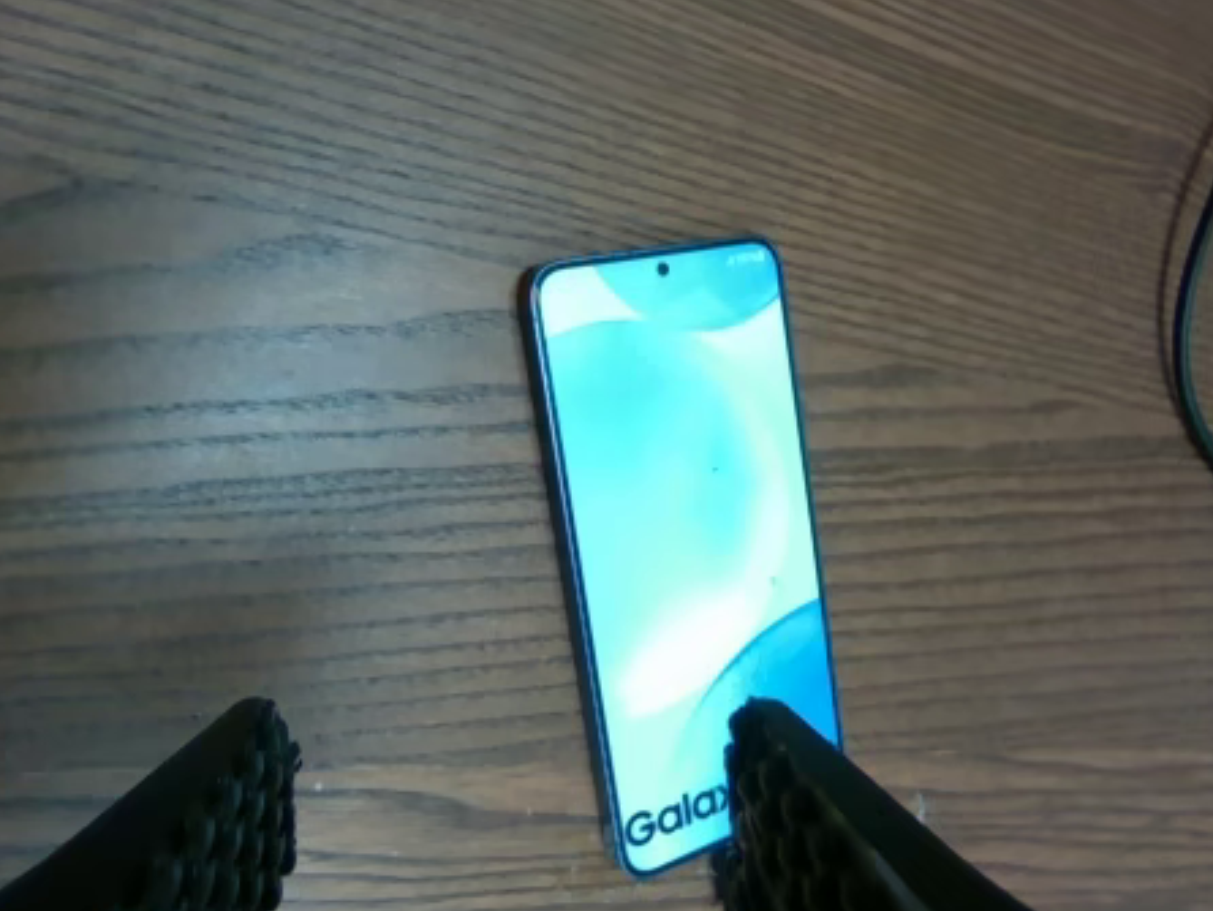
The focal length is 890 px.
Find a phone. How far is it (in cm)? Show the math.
Position in the image: (662, 371)
Endpoints: (645, 251), (728, 835)
Apparent size = sqrt((728 - 645)^2 + (835 - 251)^2) = 590 px
Real size: about 15.7 cm
Depth = focal length * real size / apparent size = 890 * 15.7 / 590 = 23.7 cm
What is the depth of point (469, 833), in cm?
21.7
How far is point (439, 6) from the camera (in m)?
0.210
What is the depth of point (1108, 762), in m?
0.312
